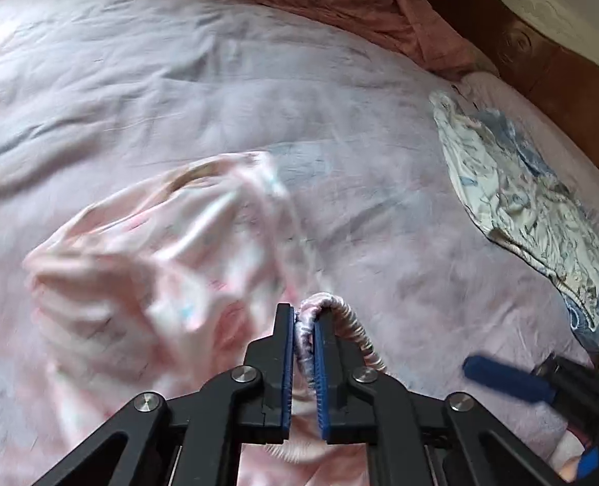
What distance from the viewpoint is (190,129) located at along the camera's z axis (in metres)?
0.27

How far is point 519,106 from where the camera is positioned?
634 millimetres

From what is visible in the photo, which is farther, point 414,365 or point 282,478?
point 414,365

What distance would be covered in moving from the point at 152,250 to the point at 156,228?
0.59 inches

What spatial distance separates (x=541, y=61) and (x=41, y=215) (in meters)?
1.36

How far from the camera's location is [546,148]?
22.25 inches

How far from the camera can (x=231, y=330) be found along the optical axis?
0.503 feet

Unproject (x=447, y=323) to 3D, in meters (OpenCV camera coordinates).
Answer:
(0.122, 0.067, 0.234)

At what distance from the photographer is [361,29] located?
0.66 metres

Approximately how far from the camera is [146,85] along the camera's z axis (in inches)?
11.04

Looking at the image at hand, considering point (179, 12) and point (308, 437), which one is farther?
point (179, 12)

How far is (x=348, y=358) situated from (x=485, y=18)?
4.568 feet

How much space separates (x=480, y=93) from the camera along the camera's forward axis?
0.66m

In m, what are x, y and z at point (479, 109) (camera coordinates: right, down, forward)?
(0.460, -0.338, 0.655)

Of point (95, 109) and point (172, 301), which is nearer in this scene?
point (172, 301)

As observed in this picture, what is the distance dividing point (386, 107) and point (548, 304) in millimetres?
370

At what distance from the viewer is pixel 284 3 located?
2.023ft

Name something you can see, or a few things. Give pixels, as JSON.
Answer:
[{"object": "headboard", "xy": [556, 80]}, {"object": "elastic waistband", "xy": [352, 325]}]
